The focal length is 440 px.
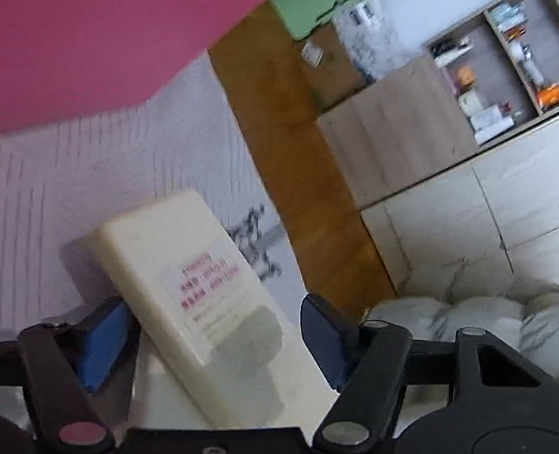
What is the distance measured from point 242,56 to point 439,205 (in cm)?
100.8

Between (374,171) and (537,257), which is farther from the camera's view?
(374,171)

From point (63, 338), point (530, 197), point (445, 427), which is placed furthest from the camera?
point (530, 197)

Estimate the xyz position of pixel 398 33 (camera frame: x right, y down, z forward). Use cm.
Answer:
(57.6, -88.3, 188.6)

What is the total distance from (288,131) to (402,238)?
672mm

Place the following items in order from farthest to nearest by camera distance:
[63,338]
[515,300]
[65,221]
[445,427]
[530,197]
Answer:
[530,197] → [515,300] → [65,221] → [63,338] → [445,427]

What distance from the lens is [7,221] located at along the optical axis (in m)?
0.15

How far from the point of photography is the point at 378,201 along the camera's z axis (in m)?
1.91

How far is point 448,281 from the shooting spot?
1.16 m

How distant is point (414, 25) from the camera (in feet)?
6.02

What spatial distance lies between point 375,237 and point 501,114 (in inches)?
30.26

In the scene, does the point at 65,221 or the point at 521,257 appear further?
the point at 521,257

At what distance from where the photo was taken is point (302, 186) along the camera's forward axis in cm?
170.6

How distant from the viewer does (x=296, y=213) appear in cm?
162.0

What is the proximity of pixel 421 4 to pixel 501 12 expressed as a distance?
1.440ft

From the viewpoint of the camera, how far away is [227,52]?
163.6 centimetres

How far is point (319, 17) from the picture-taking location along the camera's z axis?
204.8 cm

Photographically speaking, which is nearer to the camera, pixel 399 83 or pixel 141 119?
pixel 141 119

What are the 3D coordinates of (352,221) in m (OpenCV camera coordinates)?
(0.312, -0.020, 1.893)

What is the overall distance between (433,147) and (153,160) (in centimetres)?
167.1

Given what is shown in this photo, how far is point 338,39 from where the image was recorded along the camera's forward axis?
189.0 cm

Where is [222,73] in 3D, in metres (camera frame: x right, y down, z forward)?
(-0.202, -0.564, 1.563)

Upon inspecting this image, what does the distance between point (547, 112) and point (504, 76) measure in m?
0.28
